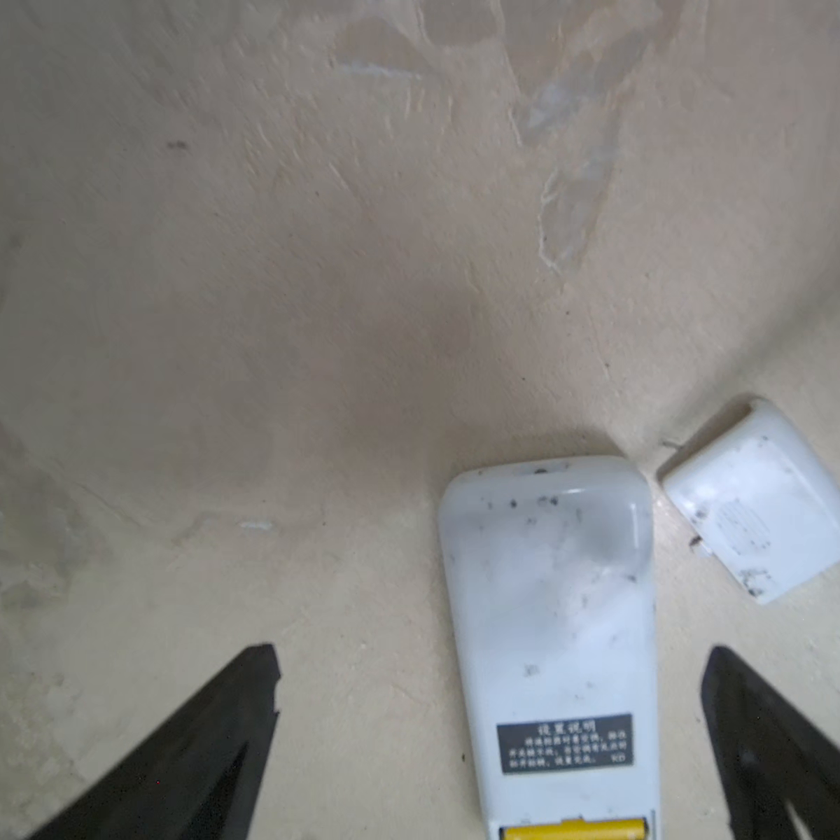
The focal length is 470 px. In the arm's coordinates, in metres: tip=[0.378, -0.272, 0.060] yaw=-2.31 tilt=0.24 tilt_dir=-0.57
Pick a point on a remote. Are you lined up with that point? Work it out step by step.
Remote: pixel (549, 618)
Going straight down, the gripper lands at: (486, 593)
Error right in the picture ≈ 0.016 m
Error up in the picture ≈ -0.007 m
Picture right, in the arm's axes = (cos(yaw), sin(yaw)) = (cos(-2.31), sin(-2.31)) = (-0.674, -0.739)
Picture up, in the arm's axes = (-sin(yaw), cos(yaw)) = (0.739, -0.674)
Move = error right * picture right + error up * picture up = 0.016 * (-0.674, -0.739) + (-0.007) * (0.739, -0.674) = (-0.016, -0.007) m
New position = tip + move = (0.378, -0.272) + (-0.016, -0.007) = (0.362, -0.279) m
Distance to move = sqrt((-0.016)^2 + (-0.007)^2) = 0.017 m
Lined up (within 0.02 m)? 0.017 < 0.02, so yes
